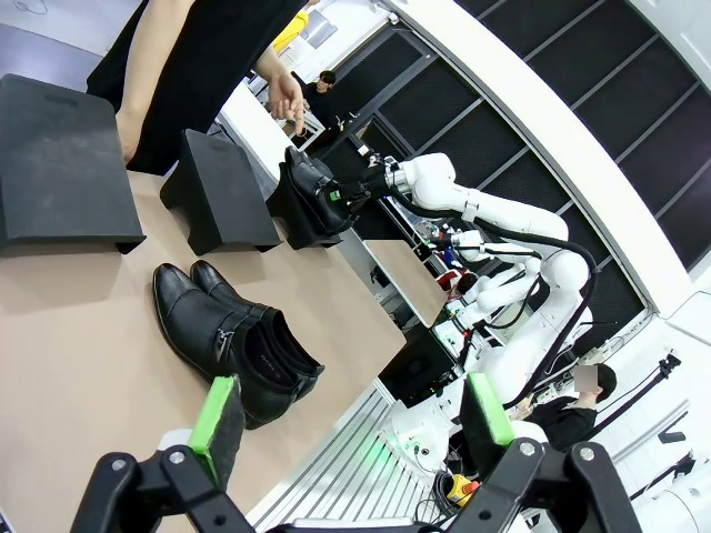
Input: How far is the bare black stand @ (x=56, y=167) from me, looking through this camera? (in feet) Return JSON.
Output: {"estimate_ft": 1.2}
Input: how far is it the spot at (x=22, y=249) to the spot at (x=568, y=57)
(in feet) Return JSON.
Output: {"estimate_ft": 15.2}
